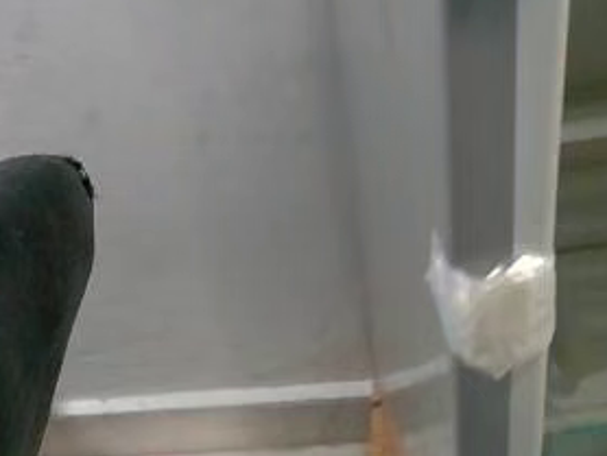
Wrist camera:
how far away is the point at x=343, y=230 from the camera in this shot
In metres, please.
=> Approximately 0.815 metres.
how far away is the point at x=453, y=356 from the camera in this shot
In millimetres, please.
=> Around 287 millimetres.
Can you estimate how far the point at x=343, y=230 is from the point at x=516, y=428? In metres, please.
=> Straight line: 0.508 metres.
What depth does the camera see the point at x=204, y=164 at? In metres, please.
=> Estimated at 0.772 metres.
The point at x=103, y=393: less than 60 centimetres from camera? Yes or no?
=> no
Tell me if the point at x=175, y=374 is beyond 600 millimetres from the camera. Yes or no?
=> yes
